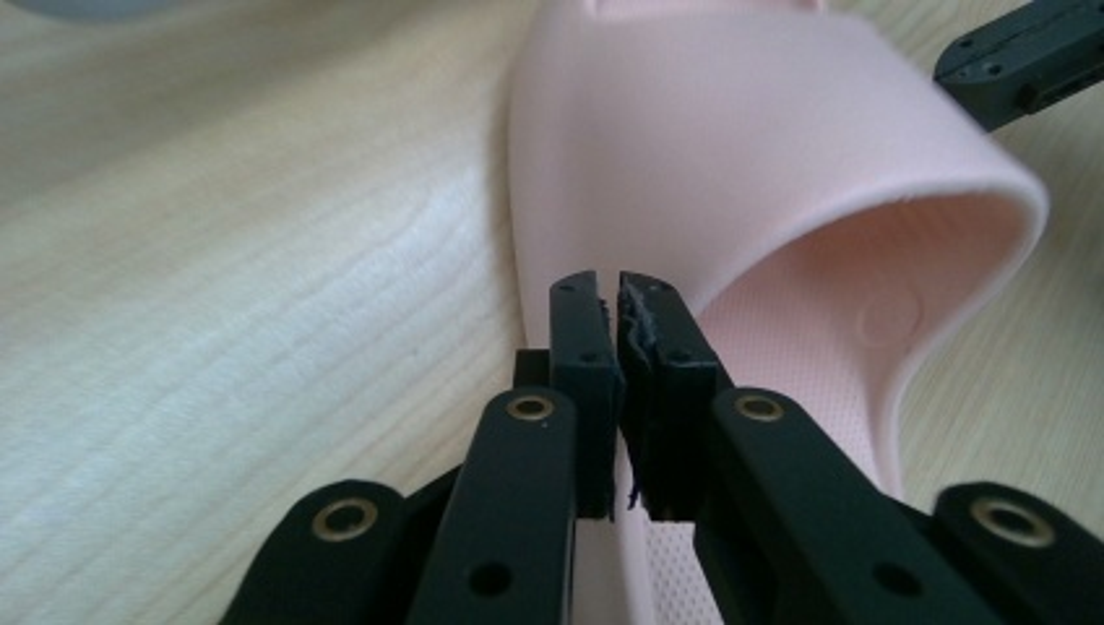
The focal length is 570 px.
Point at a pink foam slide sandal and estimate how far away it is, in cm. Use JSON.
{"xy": [748, 162], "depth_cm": 11.2}
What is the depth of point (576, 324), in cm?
8.5
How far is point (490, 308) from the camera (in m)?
0.150
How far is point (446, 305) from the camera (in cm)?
14.6
